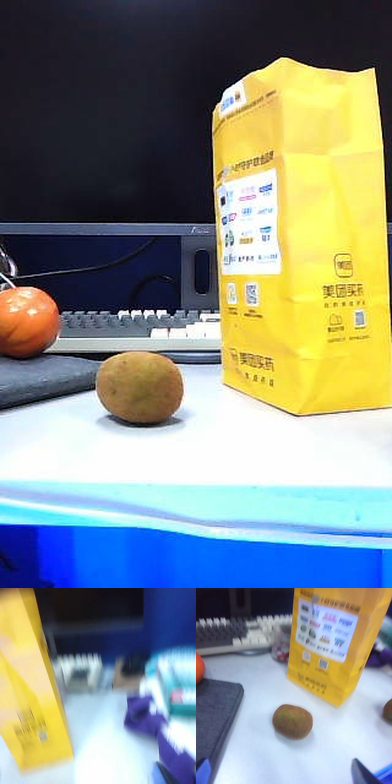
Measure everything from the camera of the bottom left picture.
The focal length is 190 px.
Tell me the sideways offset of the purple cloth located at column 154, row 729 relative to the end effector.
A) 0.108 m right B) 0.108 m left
A
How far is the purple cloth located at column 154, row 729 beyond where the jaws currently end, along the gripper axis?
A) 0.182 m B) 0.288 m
A
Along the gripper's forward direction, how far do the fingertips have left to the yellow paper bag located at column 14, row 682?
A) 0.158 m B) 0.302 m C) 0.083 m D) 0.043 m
A
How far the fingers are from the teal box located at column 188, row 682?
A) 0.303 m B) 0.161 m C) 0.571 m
A
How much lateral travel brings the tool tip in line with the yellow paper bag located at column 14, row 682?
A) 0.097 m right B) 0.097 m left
B
